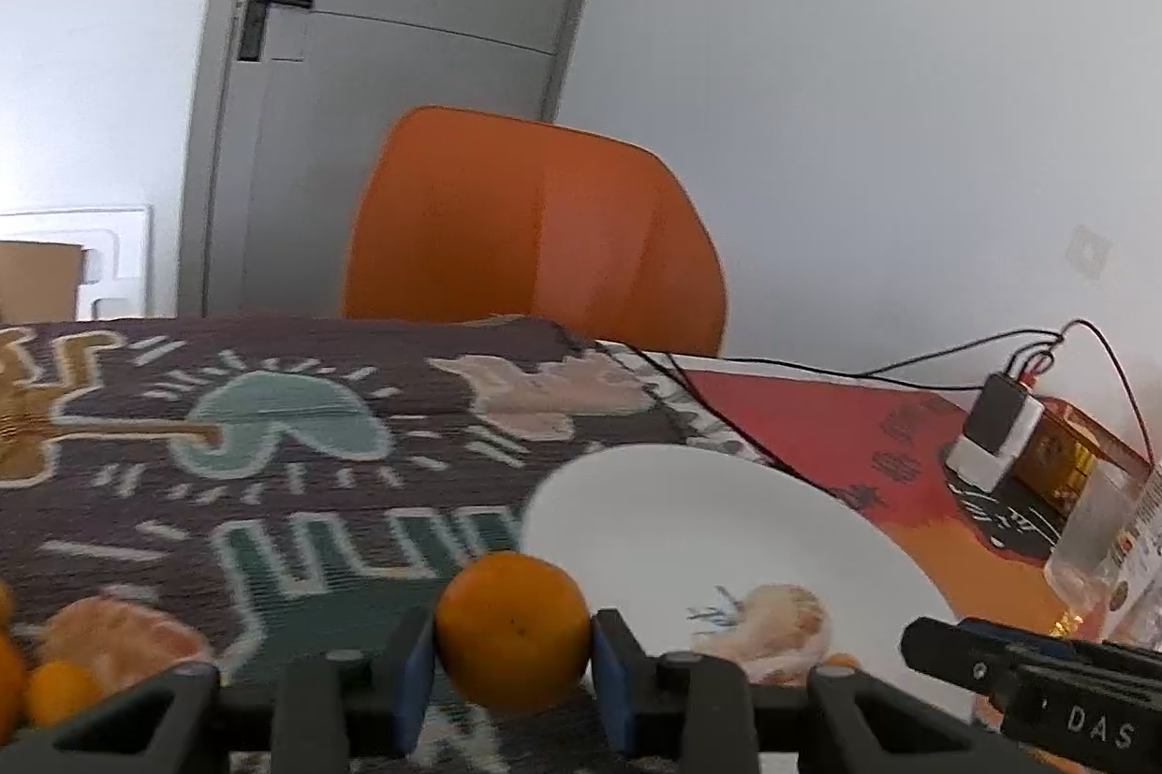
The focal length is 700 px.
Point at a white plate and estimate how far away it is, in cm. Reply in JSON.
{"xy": [663, 534], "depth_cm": 32.8}
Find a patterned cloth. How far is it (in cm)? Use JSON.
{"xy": [278, 483], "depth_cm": 31.6}
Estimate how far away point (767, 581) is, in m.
0.323
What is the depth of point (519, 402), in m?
0.427
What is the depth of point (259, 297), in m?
1.619
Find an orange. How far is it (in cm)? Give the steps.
Position in the image: (512, 619)
Opposite edges: (512, 553), (512, 711)
Size in pixels = 711 − 553 = 158 px
Actual size ≈ 3.1 cm
Distance = focal length × actual size ÷ size in pixels = 700 × 3.1 ÷ 158 = 13.7 cm
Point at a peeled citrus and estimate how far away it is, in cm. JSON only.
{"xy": [59, 691], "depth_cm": 17.2}
